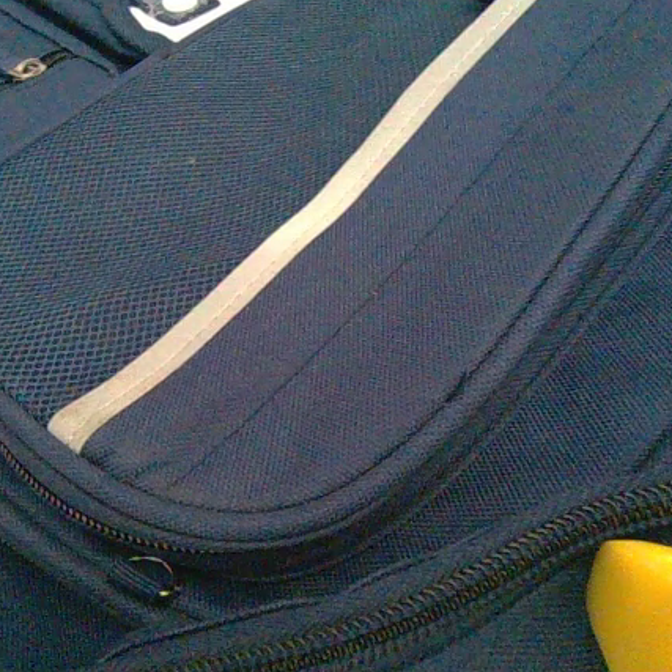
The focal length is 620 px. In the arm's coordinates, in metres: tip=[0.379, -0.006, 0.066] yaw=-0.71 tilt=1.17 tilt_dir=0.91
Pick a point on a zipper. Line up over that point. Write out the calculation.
Zipper: pixel (328, 650)
Where the gripper would land: (281, 583)
Gap right in the image ≈ 0.006 m
Gap up in the image ≈ -0.009 m
Image right, in the arm's axes = (cos(yaw), sin(yaw)) = (cos(-0.71), sin(-0.71)) = (0.758, -0.652)
Image up, in the arm's axes = (-sin(yaw), cos(yaw)) = (0.652, 0.758)
Move = gap right × image right + gap up × image up = 0.006 × (0.758, -0.652) + (-0.009) × (0.652, 0.758) = (-0.001, -0.011) m
Goal = tip + move = (0.379, -0.006) + (-0.001, -0.011) = (0.378, -0.017) m
Length of the move = √((-0.001)² + (-0.011)²) = 0.011 m
Lined up before moving (within 0.02 m)? 0.011 < 0.02, so yes
